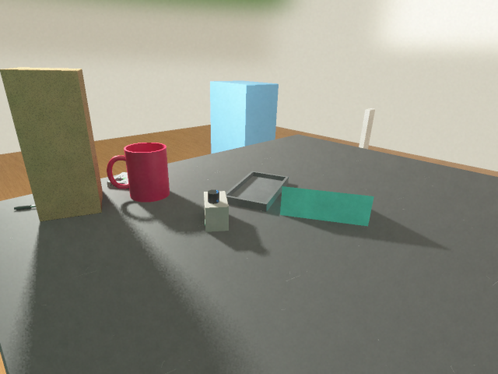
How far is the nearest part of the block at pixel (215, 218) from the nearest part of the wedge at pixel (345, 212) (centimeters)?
10.3
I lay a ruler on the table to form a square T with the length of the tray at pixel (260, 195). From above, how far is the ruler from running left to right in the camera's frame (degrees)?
21
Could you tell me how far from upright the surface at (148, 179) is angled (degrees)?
0
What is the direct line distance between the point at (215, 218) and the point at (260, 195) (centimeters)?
16.6
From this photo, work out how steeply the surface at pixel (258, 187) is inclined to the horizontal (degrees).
0
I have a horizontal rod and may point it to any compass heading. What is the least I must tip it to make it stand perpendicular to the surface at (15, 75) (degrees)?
0
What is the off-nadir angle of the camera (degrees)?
68
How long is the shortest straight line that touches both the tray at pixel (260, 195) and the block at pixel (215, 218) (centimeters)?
3.6
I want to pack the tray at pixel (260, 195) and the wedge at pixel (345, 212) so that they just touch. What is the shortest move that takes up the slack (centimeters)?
1.3
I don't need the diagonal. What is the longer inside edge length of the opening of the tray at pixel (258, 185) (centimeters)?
15.6
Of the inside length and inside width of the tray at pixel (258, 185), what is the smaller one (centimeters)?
8.3
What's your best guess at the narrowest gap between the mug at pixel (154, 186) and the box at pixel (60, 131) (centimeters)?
1.6
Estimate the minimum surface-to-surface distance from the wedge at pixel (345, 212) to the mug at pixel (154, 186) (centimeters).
24.0
